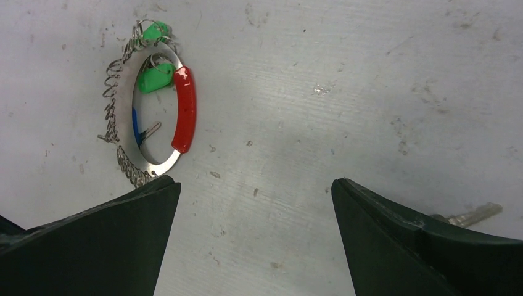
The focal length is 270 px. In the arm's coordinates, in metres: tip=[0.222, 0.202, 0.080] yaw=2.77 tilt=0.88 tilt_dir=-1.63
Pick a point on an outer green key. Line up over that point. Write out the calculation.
Outer green key: pixel (155, 79)
Going straight down, the gripper lands at: (289, 165)
Offset right in the image ~ -0.134 m
Offset up in the image ~ 0.080 m
Image right, in the arm's axes = (cos(yaw), sin(yaw)) = (cos(2.77), sin(2.77)) = (-0.932, 0.363)
Image up, in the arm's axes = (-sin(yaw), cos(yaw)) = (-0.363, -0.932)
Move = offset right * image right + offset up * image up = -0.134 * (-0.932, 0.363) + 0.080 * (-0.363, -0.932) = (0.096, -0.123) m
Goal = tip + move = (0.222, 0.202) + (0.096, -0.123) = (0.318, 0.079) m
Length of the move = sqrt(0.096**2 + (-0.123)**2) = 0.156 m
Lined up to begin with (within 0.02 m)? 0.156 >= 0.02, so no
